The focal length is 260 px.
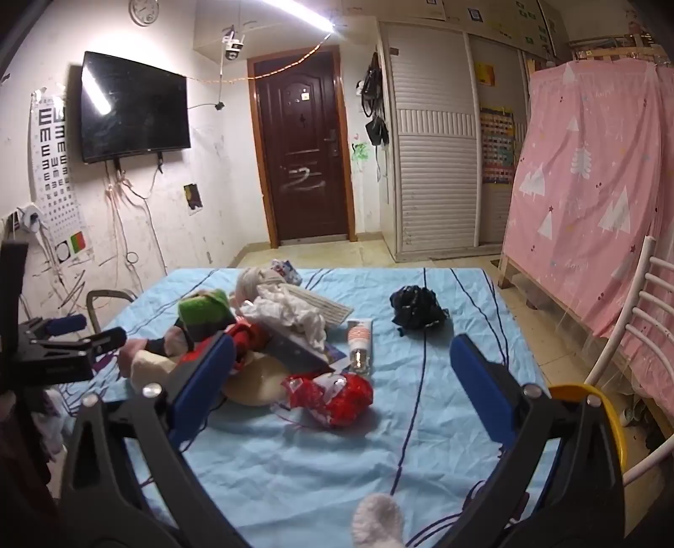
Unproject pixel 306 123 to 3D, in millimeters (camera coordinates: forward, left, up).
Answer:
(2253, 345, 1393)

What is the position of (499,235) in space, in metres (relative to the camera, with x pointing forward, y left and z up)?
(2.096, -1.483, 0.285)

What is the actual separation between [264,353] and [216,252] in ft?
6.749

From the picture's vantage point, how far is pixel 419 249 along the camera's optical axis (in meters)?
2.112

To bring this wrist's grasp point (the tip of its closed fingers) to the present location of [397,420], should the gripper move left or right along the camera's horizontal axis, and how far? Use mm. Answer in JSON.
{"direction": "right", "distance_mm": 42}

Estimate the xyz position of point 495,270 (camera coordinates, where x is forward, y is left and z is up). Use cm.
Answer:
(183.6, -124.2, -4.0)

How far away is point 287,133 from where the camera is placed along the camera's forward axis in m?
2.291

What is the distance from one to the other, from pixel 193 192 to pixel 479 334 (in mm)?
1996

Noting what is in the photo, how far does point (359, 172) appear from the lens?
7.959 ft

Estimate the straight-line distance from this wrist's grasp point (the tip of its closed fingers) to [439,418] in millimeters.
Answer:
116

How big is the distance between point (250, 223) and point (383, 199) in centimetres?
140.0

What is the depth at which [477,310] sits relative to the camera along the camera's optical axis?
278mm

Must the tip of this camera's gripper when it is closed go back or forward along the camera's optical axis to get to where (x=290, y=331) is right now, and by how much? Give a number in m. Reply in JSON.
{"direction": "forward", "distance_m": 0.096}

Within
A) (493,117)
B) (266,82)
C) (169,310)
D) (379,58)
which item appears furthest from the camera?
(266,82)

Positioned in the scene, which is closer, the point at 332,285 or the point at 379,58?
the point at 332,285

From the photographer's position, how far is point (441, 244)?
2.093 m

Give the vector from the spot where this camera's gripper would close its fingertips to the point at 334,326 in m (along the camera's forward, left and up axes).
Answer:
(0.139, 0.009, -0.027)

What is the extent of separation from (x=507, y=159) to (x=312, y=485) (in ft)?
8.158

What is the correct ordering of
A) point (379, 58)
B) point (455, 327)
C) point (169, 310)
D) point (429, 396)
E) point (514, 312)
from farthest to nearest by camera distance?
point (379, 58)
point (514, 312)
point (169, 310)
point (455, 327)
point (429, 396)

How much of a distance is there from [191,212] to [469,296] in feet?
6.162

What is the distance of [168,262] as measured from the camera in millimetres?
1339

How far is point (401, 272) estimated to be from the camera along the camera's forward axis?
1.260 ft

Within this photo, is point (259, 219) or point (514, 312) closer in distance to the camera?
point (514, 312)

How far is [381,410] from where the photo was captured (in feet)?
0.591

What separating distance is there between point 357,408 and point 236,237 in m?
2.574

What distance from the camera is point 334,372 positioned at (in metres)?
0.195

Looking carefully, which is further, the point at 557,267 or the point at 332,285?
the point at 557,267
